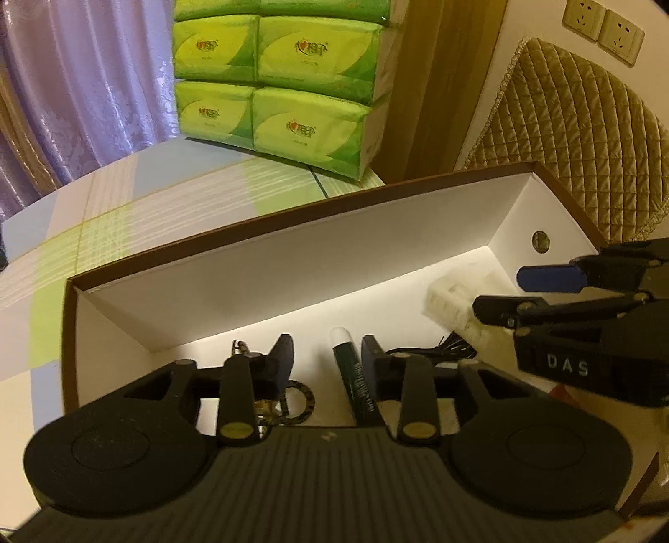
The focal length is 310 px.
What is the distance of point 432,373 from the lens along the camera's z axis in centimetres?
8.7

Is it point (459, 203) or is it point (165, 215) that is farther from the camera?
point (165, 215)

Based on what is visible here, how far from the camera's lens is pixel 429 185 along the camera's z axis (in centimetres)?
18.1

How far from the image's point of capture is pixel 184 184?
1.099ft

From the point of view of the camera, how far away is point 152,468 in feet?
0.141

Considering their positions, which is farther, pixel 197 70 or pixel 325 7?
pixel 197 70

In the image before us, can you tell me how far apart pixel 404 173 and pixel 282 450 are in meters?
0.746

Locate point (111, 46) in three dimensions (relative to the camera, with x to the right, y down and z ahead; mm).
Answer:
(-769, -778, 682)

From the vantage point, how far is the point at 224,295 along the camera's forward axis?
0.184 meters

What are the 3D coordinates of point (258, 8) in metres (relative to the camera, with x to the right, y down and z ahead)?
(-0.071, -0.261, 0.229)

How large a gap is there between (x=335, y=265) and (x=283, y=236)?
59mm

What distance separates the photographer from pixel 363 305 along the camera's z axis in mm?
256

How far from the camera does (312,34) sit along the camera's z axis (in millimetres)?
235

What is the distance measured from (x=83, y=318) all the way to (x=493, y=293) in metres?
0.321

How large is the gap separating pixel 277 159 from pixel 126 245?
0.205m

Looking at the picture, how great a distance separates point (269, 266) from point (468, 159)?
65.1cm

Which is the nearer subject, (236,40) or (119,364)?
(119,364)

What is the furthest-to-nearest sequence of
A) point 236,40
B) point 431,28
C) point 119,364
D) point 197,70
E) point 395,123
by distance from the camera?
point 395,123
point 431,28
point 197,70
point 236,40
point 119,364

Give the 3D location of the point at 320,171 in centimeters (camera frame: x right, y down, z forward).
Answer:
(-1.0, -11.1, 35.2)

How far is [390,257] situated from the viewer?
0.766ft

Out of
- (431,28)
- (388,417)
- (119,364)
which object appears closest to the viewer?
(119,364)

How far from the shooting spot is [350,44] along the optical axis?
232 mm

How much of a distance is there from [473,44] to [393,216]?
588mm
